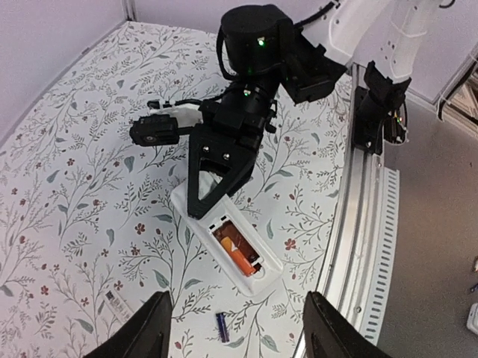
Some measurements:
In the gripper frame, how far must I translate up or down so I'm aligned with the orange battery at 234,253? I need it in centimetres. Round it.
down: 7 centimeters

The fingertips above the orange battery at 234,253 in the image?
no

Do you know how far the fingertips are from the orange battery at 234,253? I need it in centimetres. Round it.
13 centimeters

